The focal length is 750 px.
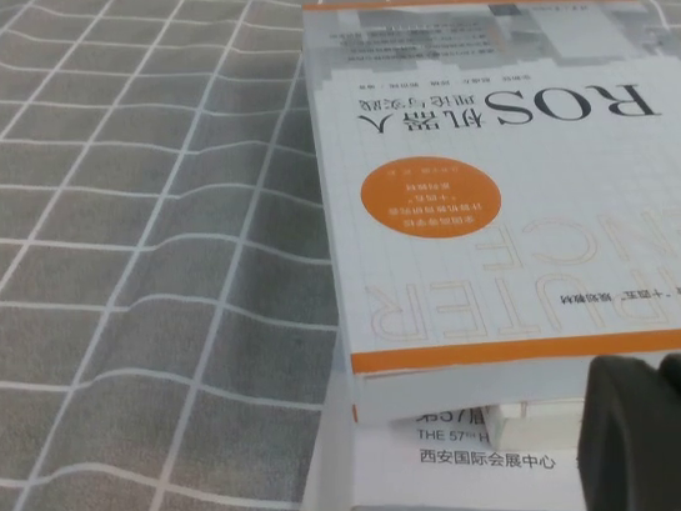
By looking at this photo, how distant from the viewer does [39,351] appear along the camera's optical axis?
29.4 centimetres

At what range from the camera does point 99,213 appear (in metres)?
0.361

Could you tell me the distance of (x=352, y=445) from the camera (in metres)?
0.238

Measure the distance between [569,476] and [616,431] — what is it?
0.511 feet

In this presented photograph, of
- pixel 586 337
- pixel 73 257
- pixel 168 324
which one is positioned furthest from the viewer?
pixel 73 257

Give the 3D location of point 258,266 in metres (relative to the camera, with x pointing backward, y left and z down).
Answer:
(-0.323, 0.035, 0.005)

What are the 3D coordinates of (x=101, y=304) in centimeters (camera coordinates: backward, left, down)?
(-31.4, 9.8, 2.0)

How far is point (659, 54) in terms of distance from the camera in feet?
1.203

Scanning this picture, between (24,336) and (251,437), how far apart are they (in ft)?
0.350

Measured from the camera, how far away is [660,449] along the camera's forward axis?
0.268 feet

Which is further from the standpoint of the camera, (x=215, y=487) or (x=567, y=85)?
(x=567, y=85)

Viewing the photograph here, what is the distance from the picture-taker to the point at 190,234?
337mm

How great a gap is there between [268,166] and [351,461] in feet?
0.612

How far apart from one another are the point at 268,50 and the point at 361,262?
278mm

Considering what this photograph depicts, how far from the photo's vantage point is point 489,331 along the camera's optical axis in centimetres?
22.7

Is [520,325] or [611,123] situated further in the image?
[611,123]

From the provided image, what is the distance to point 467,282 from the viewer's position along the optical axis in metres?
0.244

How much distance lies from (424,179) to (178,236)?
0.116 metres

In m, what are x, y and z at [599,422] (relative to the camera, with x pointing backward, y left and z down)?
(-0.101, -0.034, 0.022)

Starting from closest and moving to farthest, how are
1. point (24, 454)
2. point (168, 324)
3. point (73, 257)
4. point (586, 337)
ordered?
1. point (586, 337)
2. point (24, 454)
3. point (168, 324)
4. point (73, 257)

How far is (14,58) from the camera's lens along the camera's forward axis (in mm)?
482

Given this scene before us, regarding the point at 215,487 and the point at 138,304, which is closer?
the point at 215,487

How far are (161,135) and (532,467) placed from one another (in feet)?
0.888
